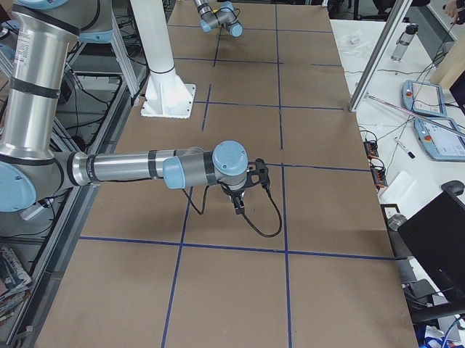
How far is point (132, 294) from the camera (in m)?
0.920
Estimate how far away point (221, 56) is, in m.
1.731
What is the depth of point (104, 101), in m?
2.539
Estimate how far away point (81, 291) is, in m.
0.930
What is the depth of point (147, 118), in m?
1.405
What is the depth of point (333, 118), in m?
1.415
